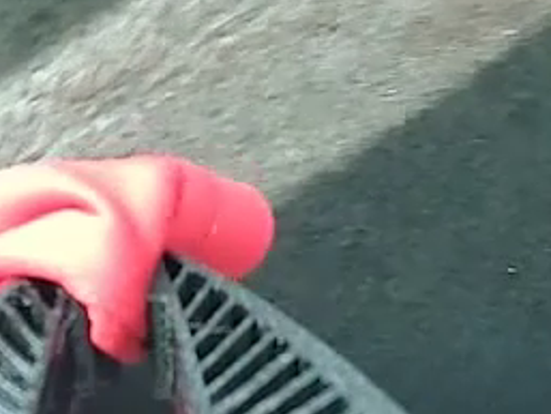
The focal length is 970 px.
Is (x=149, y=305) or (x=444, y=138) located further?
(x=444, y=138)

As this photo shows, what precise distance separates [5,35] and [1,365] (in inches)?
10.58

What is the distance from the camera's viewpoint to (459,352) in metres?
0.35

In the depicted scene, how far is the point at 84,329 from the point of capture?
0.13 m

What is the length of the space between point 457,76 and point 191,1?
102 mm

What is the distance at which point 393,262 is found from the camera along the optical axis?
1.145 feet

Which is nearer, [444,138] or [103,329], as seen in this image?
[103,329]

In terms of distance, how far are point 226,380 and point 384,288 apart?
243 millimetres

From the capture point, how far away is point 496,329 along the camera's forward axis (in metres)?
0.35

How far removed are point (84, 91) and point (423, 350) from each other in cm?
15.2

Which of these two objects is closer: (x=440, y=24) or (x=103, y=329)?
(x=103, y=329)

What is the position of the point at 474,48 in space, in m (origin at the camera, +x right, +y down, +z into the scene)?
(0.073, -0.059, 0.361)

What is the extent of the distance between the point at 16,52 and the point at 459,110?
165mm

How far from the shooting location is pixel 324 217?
1.149ft

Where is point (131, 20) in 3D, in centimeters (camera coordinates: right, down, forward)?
(-5.4, -7.0, 35.8)

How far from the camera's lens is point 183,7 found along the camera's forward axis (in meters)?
0.36

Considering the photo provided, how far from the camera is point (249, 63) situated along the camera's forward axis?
357mm

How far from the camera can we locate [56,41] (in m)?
0.36

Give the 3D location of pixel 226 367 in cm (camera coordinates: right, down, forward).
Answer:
(-0.6, 1.9, 11.4)

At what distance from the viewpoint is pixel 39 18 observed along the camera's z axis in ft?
1.17

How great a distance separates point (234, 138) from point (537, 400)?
0.14 metres
